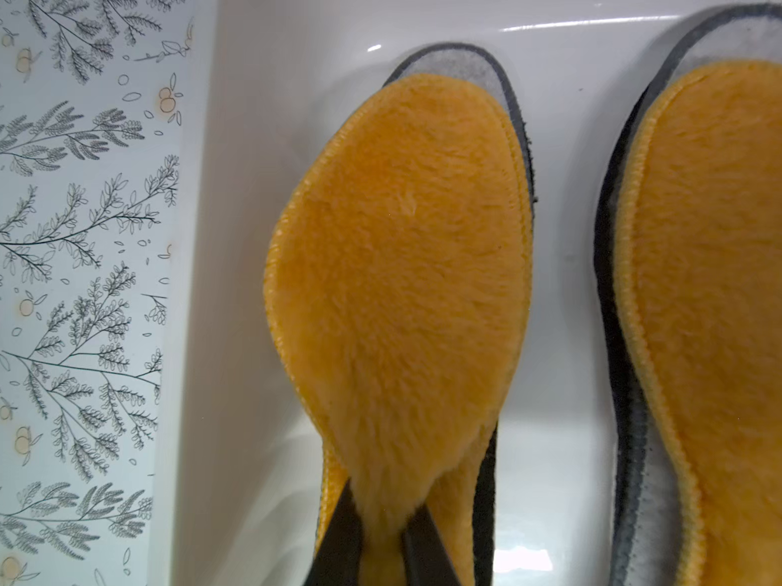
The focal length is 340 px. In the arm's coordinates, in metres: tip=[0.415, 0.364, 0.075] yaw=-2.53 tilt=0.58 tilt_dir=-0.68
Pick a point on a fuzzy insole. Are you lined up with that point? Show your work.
Fuzzy insole: at (734, 257)
Where the gripper would land: (378, 495)
Offset right in the image ≈ 0.108 m
Offset up in the image ≈ 0.066 m
Image right, in the arm's axes = (cos(yaw), sin(yaw)) = (cos(-2.53), sin(-2.53)) = (-0.819, -0.574)
Image up, in the arm's axes = (-sin(yaw), cos(yaw)) = (0.574, -0.819)
Move = offset right · image right + offset up · image up = 0.108 · (-0.819, -0.574) + 0.066 · (0.574, -0.819) = (-0.051, -0.116) m
Goal = tip + move = (0.415, 0.364) + (-0.051, -0.116) = (0.364, 0.248) m
Length of the move = √((-0.051)² + (-0.116)²) = 0.127 m
Lined up (within 0.02 m)? 0.127 ≥ 0.02, so no
